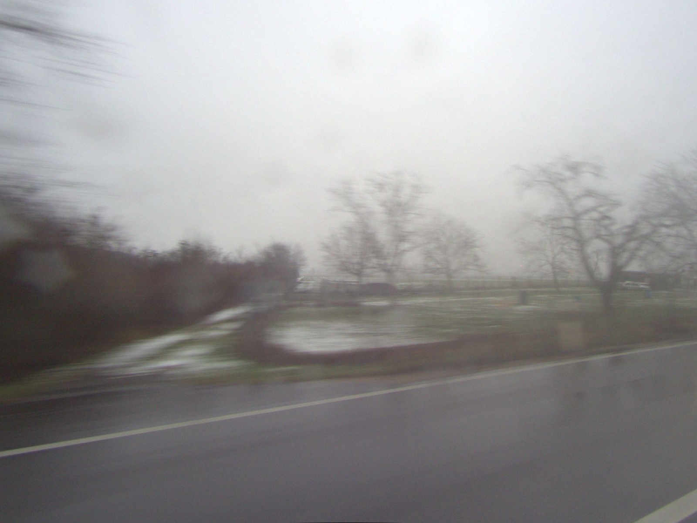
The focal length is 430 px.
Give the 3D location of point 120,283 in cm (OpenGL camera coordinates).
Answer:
(-728, -67, -1371)

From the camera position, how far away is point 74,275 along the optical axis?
37.0ft

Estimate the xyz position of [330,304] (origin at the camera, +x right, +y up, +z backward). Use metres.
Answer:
(-1.24, -2.87, -29.58)

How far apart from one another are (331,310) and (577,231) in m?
15.7

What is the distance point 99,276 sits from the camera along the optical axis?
486 inches

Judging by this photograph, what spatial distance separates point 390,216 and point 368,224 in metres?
1.94

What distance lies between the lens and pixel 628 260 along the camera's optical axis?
81.2 feet

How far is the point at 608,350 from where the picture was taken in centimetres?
856

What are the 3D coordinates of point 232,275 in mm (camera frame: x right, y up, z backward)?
(-8743, -1031, -32514)

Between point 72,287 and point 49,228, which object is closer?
point 49,228

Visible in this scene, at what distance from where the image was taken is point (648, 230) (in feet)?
79.9

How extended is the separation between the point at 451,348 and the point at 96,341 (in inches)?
384

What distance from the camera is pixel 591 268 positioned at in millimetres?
25611

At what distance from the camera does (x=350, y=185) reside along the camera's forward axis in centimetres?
2861

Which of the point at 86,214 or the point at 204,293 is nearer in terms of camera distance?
the point at 86,214

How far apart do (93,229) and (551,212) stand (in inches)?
991

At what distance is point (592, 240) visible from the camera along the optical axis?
2502 cm

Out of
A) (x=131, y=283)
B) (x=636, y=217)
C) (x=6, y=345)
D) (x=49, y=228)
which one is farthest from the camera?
(x=636, y=217)

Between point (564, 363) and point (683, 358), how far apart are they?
7.11ft

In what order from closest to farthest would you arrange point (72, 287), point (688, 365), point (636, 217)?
1. point (688, 365)
2. point (72, 287)
3. point (636, 217)

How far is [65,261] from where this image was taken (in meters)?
11.0

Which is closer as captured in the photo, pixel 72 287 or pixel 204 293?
pixel 72 287

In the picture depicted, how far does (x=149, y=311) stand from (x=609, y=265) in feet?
79.3
